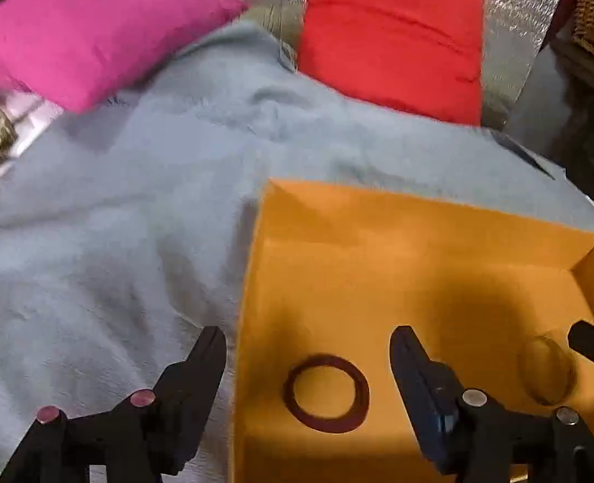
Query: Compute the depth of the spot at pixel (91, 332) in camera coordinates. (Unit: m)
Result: Estimated at 0.20 meters.
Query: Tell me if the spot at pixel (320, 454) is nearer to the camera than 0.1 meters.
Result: no
